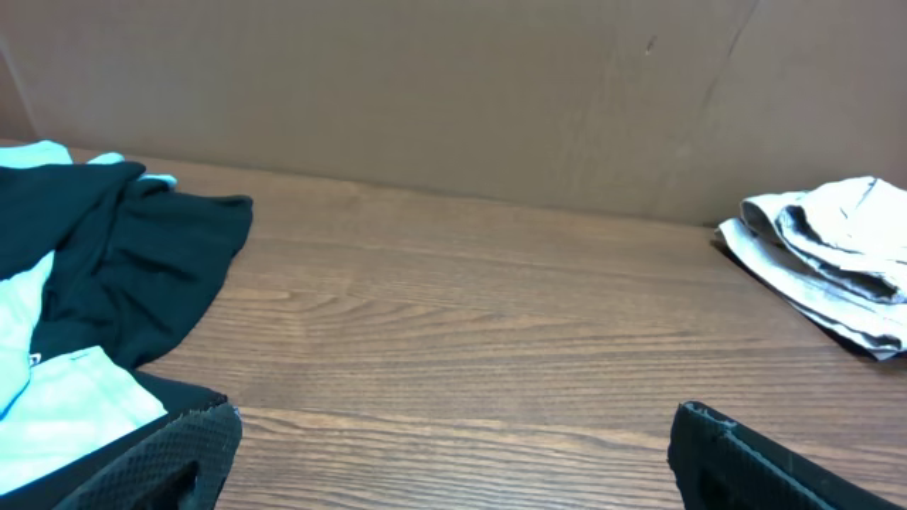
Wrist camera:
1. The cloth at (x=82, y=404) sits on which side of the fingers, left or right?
left
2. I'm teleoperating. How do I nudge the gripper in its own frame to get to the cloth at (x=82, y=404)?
left: 19.7 cm, down: 10.5 cm, forward: 11.1 cm
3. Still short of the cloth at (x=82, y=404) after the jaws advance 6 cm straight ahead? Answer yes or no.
yes
